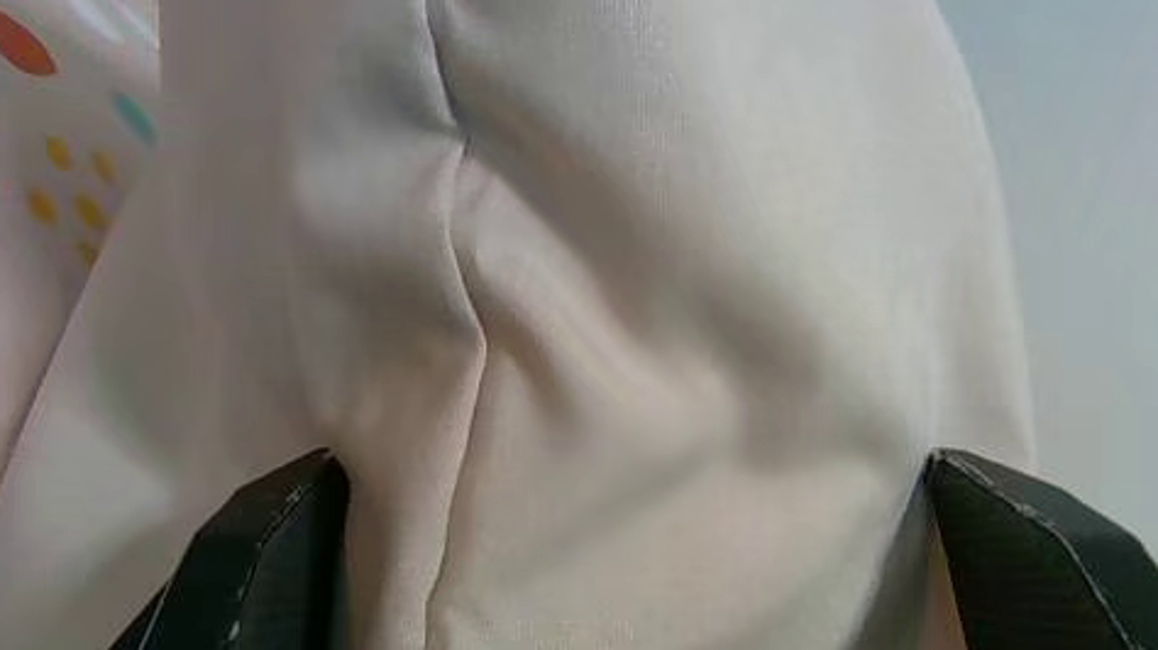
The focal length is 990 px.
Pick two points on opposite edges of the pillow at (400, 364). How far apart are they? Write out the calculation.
Physical size ≈ 13.7 cm
Opposite edges: (53, 364), (1021, 366)
Size in the image = √((1021 - 53)² + (366 - 364)²) = 968 px
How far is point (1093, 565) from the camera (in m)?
0.08
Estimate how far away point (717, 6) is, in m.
0.09
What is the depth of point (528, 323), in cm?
8.5
